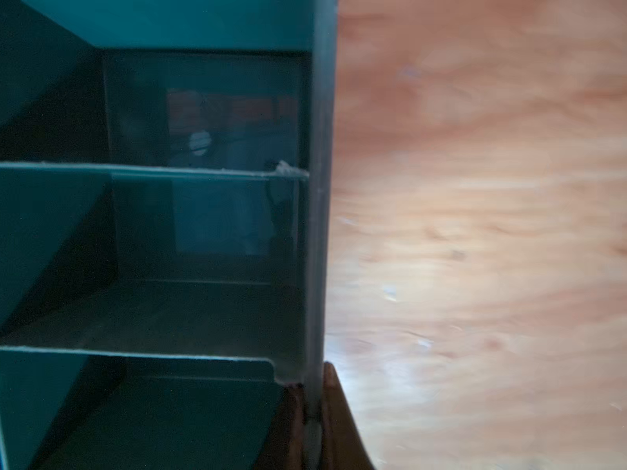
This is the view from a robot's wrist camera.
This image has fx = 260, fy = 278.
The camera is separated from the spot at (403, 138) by 153 millimeters.
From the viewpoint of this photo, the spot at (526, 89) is 150 millimeters away.
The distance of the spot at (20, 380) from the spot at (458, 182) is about 227 millimeters.
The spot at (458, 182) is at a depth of 158 millimeters.
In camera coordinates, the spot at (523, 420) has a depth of 185 millimeters.
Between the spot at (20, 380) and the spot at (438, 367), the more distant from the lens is the spot at (438, 367).
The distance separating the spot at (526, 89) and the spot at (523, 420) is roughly 202 millimeters.
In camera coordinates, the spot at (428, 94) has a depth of 150 millimeters.
